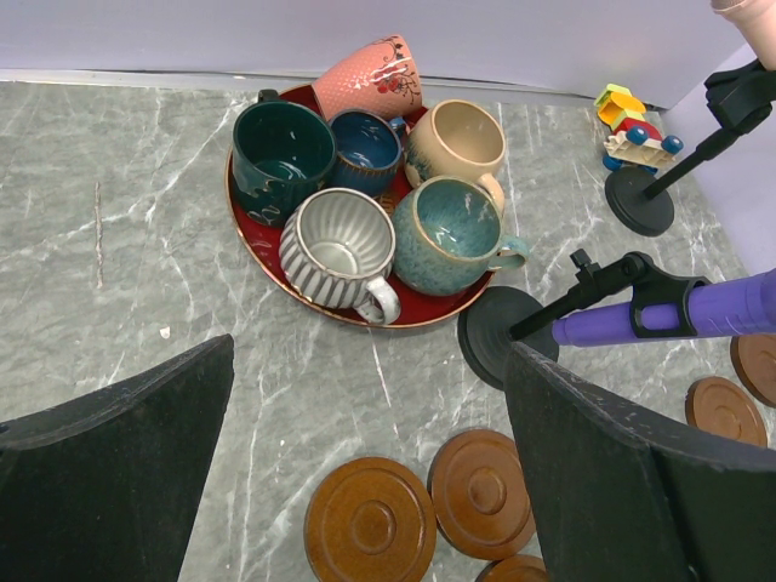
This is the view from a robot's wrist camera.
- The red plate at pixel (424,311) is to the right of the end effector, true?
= yes
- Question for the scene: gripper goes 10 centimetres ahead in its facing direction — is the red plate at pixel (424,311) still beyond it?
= yes
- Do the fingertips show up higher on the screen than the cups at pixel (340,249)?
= no
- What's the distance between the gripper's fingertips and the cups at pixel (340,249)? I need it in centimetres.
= 32
